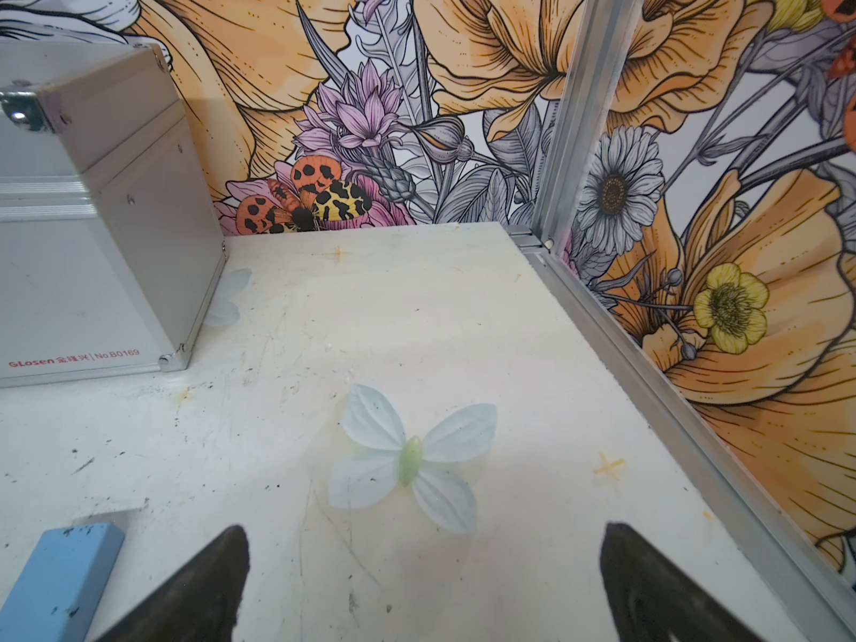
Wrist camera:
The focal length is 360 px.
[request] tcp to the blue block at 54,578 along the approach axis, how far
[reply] 3.7cm.
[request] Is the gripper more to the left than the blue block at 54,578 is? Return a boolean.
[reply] False
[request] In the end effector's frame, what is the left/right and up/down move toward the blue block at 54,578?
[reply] Left 16.2cm; down 7.0cm.
